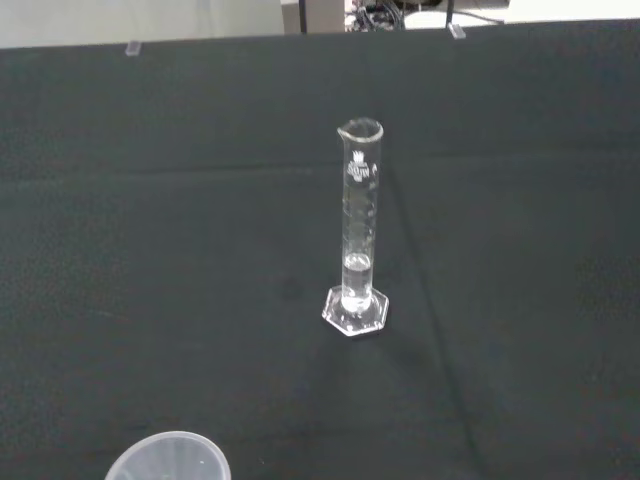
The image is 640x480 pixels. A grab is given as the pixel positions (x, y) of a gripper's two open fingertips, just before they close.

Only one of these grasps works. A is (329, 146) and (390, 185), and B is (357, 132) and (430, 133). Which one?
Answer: A

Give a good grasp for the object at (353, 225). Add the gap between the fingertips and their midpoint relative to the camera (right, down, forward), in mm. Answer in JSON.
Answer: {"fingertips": [[320, 163], [398, 166]], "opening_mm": 57, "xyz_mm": [27, -56, 444]}

